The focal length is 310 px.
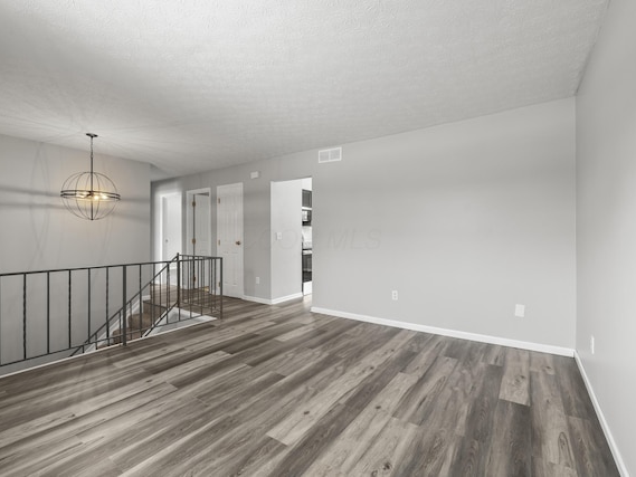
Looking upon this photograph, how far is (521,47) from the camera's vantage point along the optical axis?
2327 mm

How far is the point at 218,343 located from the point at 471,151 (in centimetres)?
367

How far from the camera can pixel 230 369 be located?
2.83 metres

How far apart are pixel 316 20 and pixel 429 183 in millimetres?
2509

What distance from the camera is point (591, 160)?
8.07 ft

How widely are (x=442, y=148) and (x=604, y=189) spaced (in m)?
1.97

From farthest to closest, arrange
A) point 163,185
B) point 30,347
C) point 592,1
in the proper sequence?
point 163,185, point 30,347, point 592,1

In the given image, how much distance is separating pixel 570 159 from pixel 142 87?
4.20m

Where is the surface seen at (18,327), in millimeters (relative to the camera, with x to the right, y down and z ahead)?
(-4255, 1272, 4288)

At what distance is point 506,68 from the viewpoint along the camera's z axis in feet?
8.61

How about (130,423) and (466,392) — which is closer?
(130,423)

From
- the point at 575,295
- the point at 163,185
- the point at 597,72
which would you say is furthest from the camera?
the point at 163,185

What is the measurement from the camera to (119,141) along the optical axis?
4.43m

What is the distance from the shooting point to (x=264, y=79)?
2733mm

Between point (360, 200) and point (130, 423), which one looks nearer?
point (130, 423)

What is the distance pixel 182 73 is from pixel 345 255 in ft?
10.1

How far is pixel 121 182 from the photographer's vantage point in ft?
17.8

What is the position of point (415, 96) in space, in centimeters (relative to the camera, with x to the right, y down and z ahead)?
(96, -141, 311)

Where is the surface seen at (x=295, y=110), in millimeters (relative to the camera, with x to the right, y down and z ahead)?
(-249, -1410, 3405)

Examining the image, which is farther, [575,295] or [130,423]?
[575,295]

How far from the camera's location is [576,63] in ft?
8.33

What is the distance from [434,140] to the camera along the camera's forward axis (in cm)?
392

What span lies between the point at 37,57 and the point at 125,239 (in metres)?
3.75
